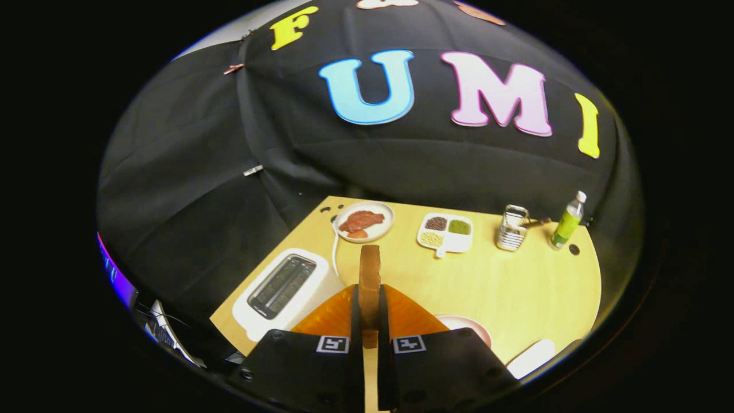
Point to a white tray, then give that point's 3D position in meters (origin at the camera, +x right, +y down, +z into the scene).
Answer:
[445,232], at (0.214, 0.061, 0.517)

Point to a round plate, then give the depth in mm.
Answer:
[382, 229], 597 mm

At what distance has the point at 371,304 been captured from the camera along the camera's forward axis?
10.9cm

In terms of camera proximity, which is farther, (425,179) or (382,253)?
(425,179)

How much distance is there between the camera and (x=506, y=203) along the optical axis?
0.564 meters

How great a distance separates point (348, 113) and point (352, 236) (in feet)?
1.611

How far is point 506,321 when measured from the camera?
0.257 m

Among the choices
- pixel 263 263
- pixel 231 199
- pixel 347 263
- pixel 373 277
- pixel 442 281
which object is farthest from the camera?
pixel 231 199

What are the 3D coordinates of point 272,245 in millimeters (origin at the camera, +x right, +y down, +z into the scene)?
(-567, 206, 951)

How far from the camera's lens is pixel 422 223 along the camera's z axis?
0.572 meters

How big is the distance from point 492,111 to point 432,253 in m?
0.515

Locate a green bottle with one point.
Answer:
(567, 223)

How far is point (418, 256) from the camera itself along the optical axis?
480 millimetres

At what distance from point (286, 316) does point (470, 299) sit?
367mm

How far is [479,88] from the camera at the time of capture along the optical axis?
1.149 feet

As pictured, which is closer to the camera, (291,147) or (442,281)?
(442,281)

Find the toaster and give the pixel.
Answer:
(284,289)

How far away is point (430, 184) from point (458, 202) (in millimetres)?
131

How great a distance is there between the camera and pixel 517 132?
1.279ft

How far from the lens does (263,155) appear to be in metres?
0.816

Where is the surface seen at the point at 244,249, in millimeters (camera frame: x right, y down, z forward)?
(-650, 207, 782)

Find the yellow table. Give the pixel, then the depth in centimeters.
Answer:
(516,287), 32.0 centimeters

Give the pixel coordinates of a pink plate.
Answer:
(473,327)
